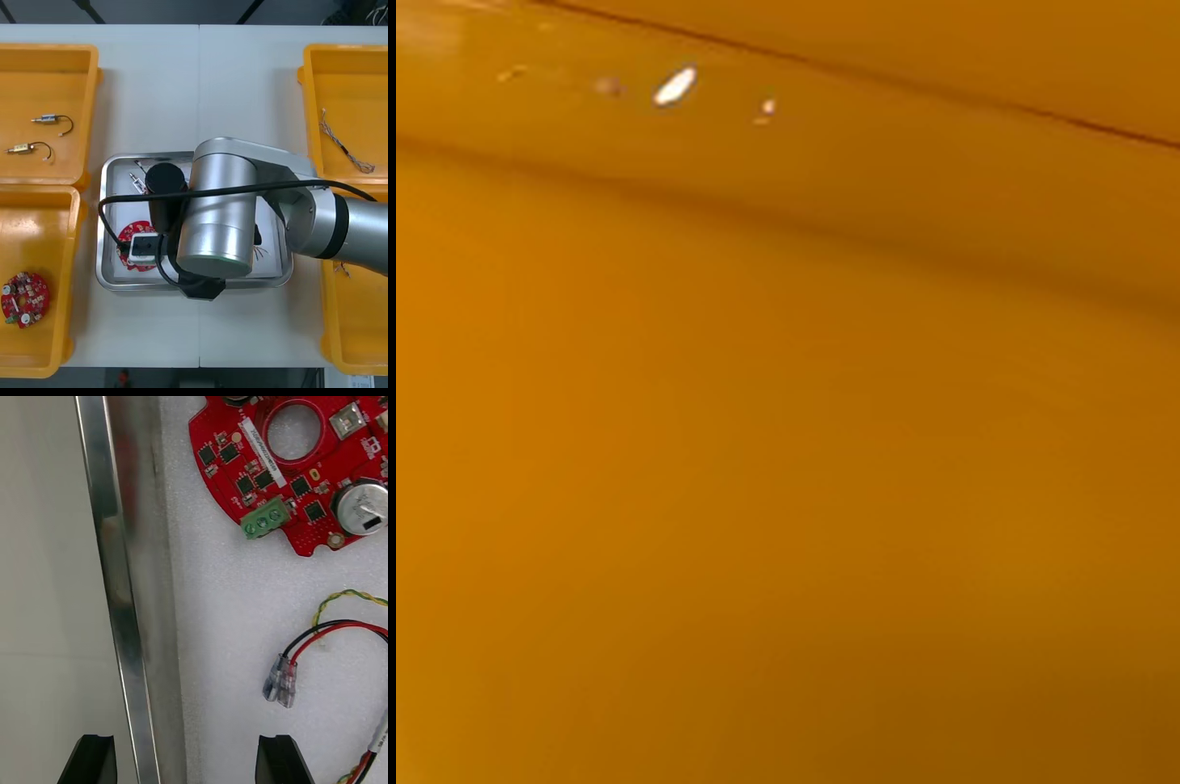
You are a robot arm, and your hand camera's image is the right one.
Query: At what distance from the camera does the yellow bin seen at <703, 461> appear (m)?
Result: approx. 0.225 m
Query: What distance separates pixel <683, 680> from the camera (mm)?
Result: approx. 237 mm
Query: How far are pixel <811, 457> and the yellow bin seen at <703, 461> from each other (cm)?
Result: approx. 1.6 cm
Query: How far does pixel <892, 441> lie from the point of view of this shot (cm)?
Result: approx. 22.7 cm
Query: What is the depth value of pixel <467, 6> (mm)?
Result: approx. 139 mm
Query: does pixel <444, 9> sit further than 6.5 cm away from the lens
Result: yep
